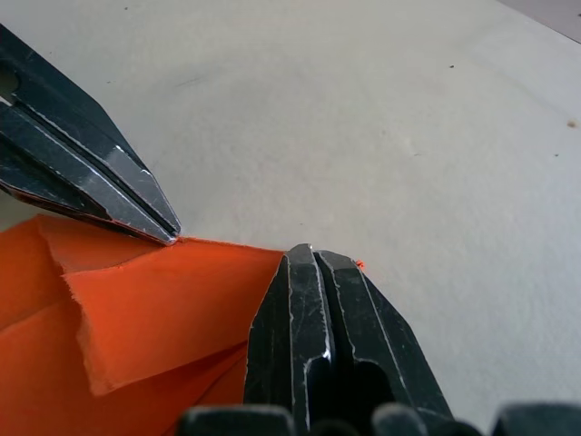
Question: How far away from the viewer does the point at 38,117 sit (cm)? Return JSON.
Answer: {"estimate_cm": 8.5}

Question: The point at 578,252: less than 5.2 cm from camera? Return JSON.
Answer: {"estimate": false}

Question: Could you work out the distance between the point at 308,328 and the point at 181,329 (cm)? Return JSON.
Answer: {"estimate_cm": 4.4}

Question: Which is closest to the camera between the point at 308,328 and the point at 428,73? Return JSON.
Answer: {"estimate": "point at 308,328"}

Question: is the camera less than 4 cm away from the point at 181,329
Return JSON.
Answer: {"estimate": false}

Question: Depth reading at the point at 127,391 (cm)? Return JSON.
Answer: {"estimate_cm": 8.3}

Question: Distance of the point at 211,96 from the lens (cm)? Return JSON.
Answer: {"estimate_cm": 14.7}

